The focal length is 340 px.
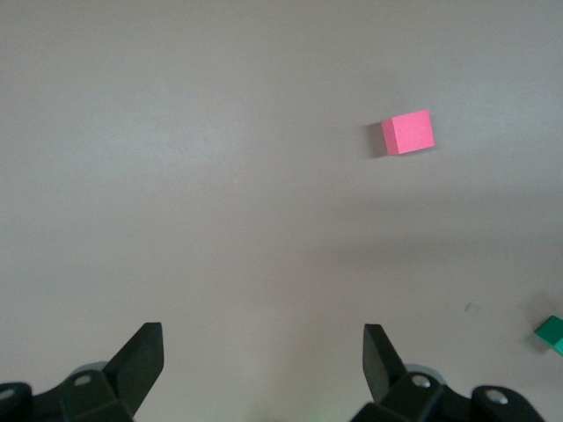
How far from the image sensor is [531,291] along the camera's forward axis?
2.104ft

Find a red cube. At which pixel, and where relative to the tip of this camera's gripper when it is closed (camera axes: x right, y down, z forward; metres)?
(409, 132), offset (0.210, -0.194, 0.377)

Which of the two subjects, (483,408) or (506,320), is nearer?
(483,408)

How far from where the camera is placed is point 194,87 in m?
0.586

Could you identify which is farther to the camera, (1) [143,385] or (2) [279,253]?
(2) [279,253]

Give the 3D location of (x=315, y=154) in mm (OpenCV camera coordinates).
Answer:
(55, -107, 604)

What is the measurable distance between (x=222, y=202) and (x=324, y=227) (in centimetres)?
19.0

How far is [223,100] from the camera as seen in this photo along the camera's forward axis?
0.590 metres

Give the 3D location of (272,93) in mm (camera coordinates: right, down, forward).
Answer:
(-21, -209, 588)

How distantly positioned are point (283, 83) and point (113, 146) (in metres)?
0.320

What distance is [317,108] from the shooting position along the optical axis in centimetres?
59.2

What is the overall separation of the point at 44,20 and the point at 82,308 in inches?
20.16

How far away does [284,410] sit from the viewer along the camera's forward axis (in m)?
0.682

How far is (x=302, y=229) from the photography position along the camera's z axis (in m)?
0.625

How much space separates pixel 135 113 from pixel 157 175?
0.112 m

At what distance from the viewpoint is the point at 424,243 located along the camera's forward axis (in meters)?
0.628

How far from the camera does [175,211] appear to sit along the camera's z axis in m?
0.619

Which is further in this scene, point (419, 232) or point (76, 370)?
point (76, 370)
